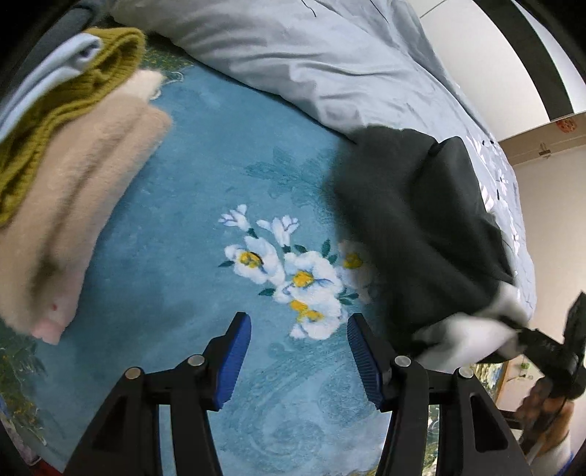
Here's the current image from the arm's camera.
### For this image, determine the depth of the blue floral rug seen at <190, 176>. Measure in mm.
213 mm

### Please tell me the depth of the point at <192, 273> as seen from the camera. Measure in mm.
210 mm

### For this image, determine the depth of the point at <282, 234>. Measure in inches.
10.1 in

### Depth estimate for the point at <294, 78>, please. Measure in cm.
26.4 cm

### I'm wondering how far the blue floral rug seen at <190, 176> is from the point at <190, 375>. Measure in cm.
20.3 cm

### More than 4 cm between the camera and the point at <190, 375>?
yes

